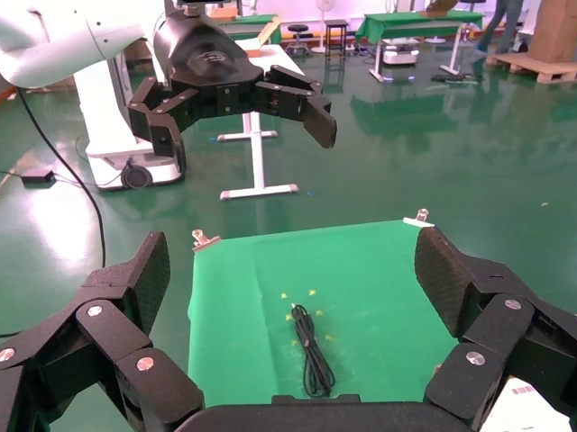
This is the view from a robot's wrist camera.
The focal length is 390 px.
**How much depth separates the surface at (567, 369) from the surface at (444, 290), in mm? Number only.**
34

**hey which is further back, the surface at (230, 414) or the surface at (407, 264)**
surface at (407, 264)

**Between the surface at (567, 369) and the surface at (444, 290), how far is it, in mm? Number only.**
39

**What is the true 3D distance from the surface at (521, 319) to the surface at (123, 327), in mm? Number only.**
96

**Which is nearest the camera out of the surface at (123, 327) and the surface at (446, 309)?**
surface at (123, 327)

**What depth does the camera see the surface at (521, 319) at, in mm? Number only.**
97

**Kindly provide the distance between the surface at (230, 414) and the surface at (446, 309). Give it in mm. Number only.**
86

